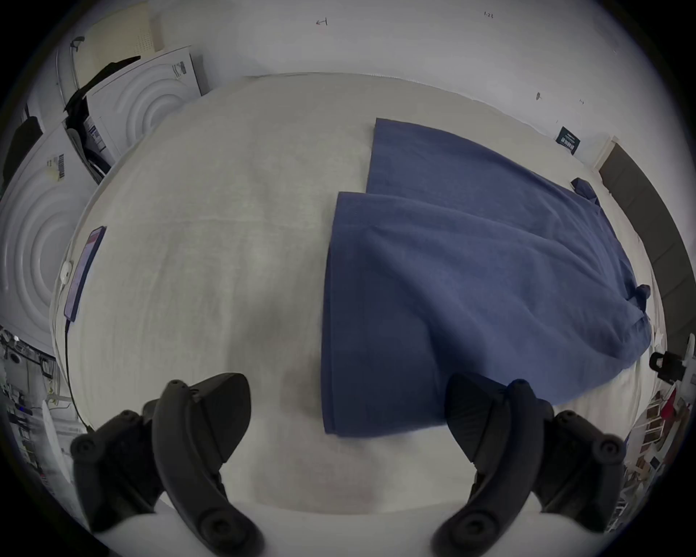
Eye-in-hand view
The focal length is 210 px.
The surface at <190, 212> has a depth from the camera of 0.165 m.
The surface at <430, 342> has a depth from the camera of 0.120 m.
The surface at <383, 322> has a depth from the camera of 0.125 m.
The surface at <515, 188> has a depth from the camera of 0.195 m.
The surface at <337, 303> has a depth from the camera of 0.132 m.
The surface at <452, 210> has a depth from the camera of 0.170 m.
